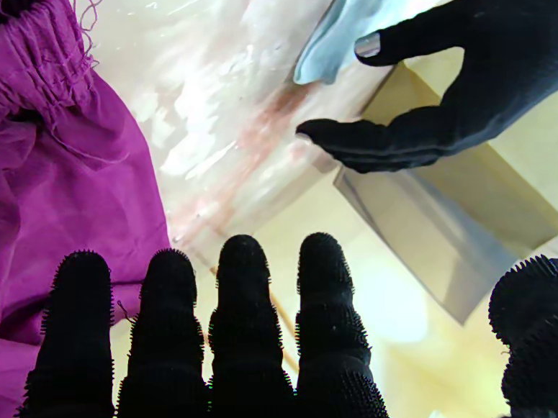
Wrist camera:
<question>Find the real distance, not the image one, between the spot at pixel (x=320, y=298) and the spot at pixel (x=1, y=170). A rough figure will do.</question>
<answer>Going straight from the spot at pixel (x=320, y=298) to the spot at pixel (x=1, y=170) covers 11 centimetres.</answer>
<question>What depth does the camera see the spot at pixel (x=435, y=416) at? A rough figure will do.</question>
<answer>Measured from the camera, the spot at pixel (x=435, y=416) is 70 centimetres away.</answer>
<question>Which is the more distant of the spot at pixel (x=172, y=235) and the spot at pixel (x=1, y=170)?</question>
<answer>Between the spot at pixel (x=172, y=235) and the spot at pixel (x=1, y=170), the object deeper in the scene is the spot at pixel (x=172, y=235).</answer>
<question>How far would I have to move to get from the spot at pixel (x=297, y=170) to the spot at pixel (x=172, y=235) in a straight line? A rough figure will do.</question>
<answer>The distance from the spot at pixel (x=297, y=170) to the spot at pixel (x=172, y=235) is 23 centimetres.</answer>
